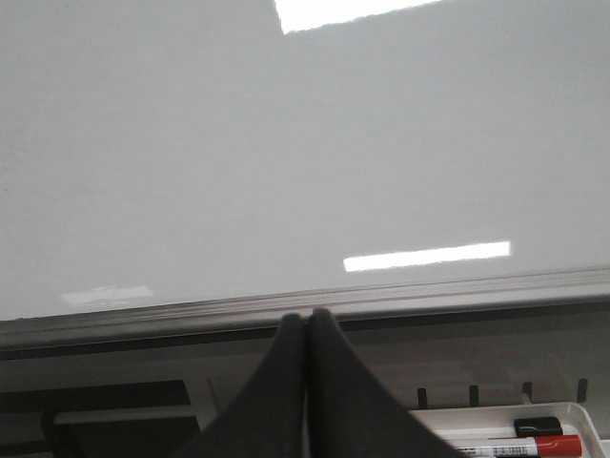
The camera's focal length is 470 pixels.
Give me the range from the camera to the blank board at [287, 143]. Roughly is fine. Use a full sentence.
The distance from the camera to the blank board at [287, 143] is 0.32 m.

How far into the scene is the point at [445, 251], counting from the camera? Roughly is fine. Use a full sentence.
In this image, the depth of the point at [445, 251] is roughly 0.30 m.

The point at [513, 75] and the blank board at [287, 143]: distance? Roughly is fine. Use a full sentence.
The straight-line distance between the point at [513, 75] and the blank board at [287, 143] is 0.15 m.

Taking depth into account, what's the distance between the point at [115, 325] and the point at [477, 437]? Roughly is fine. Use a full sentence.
The straight-line distance between the point at [115, 325] and the point at [477, 437] is 0.28 m.

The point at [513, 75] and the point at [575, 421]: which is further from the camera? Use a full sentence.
Of the two, the point at [513, 75] and the point at [575, 421], the farther is the point at [575, 421].

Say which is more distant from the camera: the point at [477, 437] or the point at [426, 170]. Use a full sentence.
Looking at the point at [477, 437] and the point at [426, 170], the one further back is the point at [477, 437].

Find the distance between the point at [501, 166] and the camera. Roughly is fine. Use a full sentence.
The distance from the camera to the point at [501, 166] is 0.29 m.

